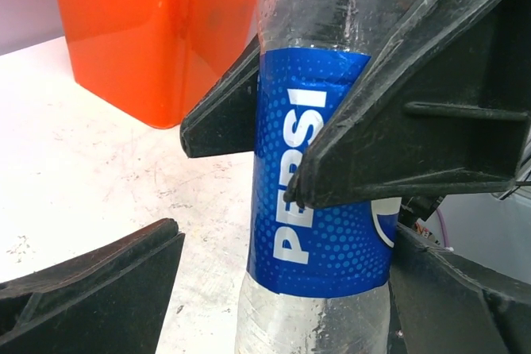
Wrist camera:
With the gripper as reference, the label @ 320,250 sits to the right.
